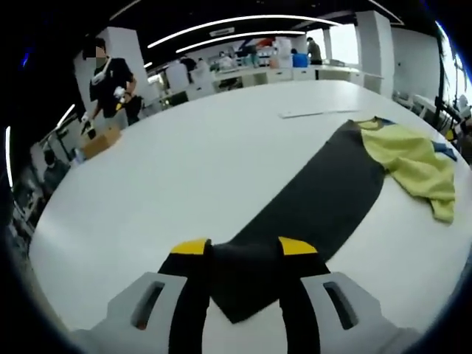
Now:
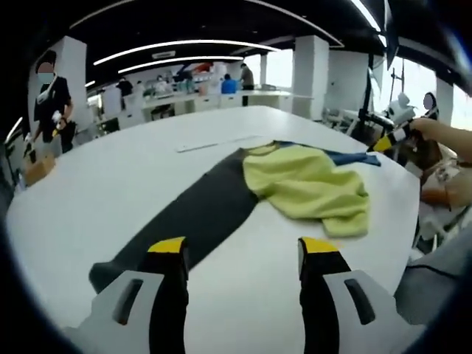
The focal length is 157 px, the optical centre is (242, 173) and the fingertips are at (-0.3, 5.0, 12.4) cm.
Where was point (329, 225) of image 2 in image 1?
[435, 207]
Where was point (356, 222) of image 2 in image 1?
[450, 208]
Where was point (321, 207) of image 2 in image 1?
[432, 188]
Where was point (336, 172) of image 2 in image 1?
[437, 158]
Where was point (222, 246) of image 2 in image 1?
[368, 217]
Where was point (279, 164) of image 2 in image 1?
[394, 140]
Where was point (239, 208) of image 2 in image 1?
[370, 179]
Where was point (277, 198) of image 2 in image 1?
[399, 174]
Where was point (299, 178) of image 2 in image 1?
[411, 158]
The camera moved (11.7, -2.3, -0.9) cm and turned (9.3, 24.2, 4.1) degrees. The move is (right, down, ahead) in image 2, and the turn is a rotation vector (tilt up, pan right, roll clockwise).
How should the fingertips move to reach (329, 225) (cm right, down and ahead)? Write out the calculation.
Same point in image 1: (435, 207)
Lens distortion: too large to triangulate
Estimated depth ≈ 21.2 cm
Right of the camera ≈ 13.8 cm
Down from the camera ≈ 8.3 cm
Offset = (right, down, depth) - fingertips = (13.8, 8.3, 21.2) - (-0.3, 5.0, 12.4) = (14.1, 3.3, 8.8) cm
Between the fingers? no
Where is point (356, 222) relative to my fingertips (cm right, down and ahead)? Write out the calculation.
Same point in image 1: (450, 208)
Lens distortion: too large to triangulate
Estimated depth ≈ 20.0 cm
Right of the camera ≈ 18.9 cm
Down from the camera ≈ 8.1 cm
Offset = (right, down, depth) - fingertips = (18.9, 8.1, 20.0) - (-0.3, 5.0, 12.4) = (19.2, 3.1, 7.6) cm
Between the fingers? no
